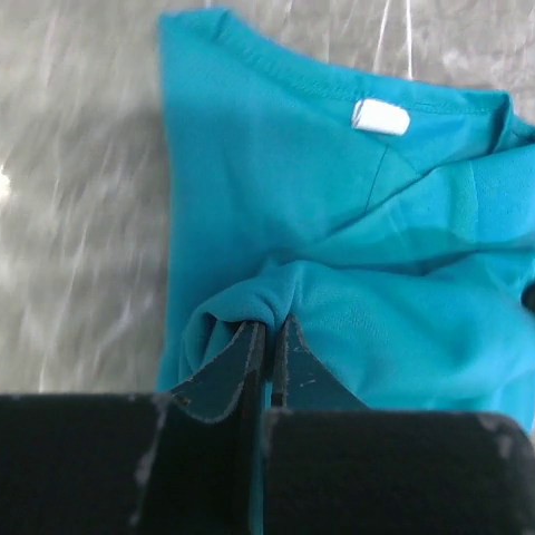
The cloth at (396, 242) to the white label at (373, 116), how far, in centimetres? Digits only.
6.1
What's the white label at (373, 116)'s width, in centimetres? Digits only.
1.3
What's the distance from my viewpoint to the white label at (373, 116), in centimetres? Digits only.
19.8
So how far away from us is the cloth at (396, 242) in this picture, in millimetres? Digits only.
216
